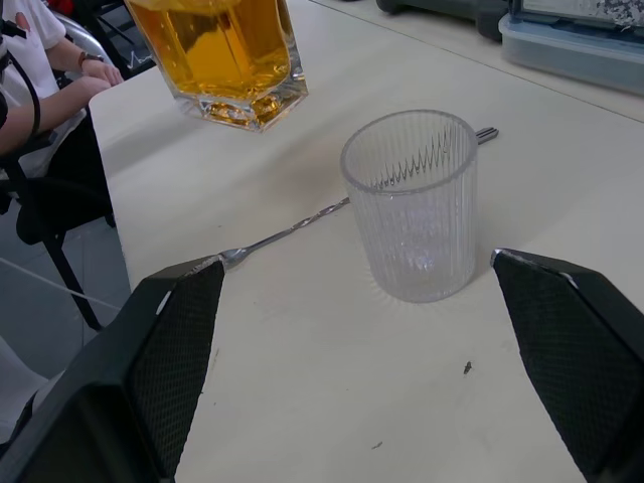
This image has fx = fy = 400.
The spot at pixel 409,212 has a depth from the camera of seven inches.
The spot at pixel 209,287 appears at a camera distance of four inches.
Between the spot at pixel 153,322 and the spot at pixel 409,212, the distance is five inches.
Between the spot at pixel 452,324 and the spot at pixel 218,264, the greater distance from the camera belongs to the spot at pixel 452,324.
In this image, the spot at pixel 556,42 is behind the spot at pixel 328,309 by roughly three inches.
The estimated distance from the spot at pixel 556,42 to the spot at pixel 328,309 is twelve inches.
